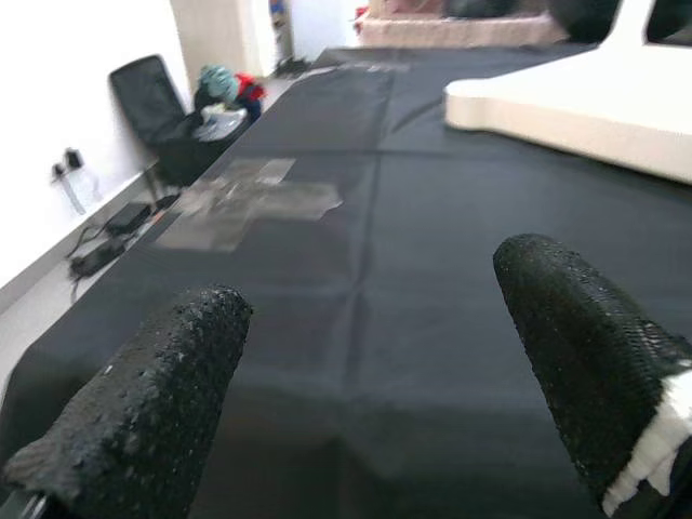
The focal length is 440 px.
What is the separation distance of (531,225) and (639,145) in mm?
109

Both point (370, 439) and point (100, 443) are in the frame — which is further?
point (370, 439)

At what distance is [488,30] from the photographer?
102.9 centimetres

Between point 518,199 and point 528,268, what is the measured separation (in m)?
0.229

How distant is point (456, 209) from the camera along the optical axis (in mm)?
295

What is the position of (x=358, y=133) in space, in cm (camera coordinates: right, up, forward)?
(1.1, 12.0, 42.2)

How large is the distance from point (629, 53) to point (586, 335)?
0.612 meters

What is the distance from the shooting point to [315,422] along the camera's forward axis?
0.174 metres

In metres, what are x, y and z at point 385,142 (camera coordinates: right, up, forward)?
(0.035, 0.105, 0.399)

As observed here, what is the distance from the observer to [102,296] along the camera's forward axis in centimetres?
23.9

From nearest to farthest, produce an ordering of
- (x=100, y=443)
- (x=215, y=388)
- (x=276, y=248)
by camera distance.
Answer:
(x=100, y=443), (x=215, y=388), (x=276, y=248)

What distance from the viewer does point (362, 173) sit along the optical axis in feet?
1.141

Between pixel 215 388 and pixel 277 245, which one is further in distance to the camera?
pixel 277 245

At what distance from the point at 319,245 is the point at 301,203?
5.8 centimetres

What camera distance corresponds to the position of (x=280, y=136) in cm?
42.9

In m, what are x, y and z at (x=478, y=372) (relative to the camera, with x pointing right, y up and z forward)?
(0.055, -0.048, 0.181)

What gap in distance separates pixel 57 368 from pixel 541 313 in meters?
0.215

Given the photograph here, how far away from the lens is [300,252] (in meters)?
0.263

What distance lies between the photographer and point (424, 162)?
358mm

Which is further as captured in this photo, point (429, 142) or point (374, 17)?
point (374, 17)

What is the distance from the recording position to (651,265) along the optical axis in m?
0.233

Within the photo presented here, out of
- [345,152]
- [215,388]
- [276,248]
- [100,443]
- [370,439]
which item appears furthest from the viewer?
[345,152]

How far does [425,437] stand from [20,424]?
18.0 centimetres
